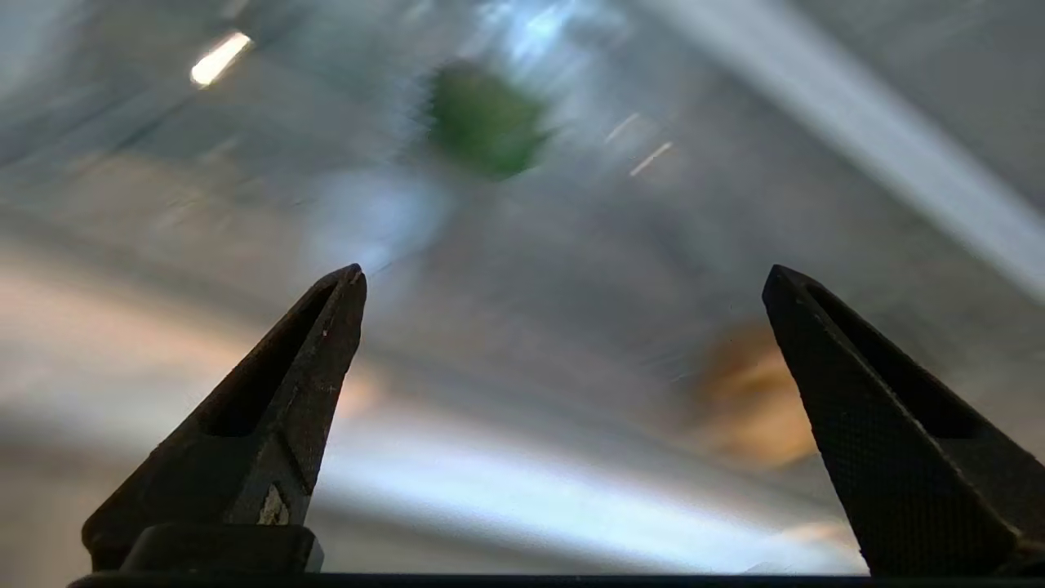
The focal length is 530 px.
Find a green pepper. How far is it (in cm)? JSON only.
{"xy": [484, 122], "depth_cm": 16.7}
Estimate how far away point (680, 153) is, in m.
0.185
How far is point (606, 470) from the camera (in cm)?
25.3
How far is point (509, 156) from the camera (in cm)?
17.6
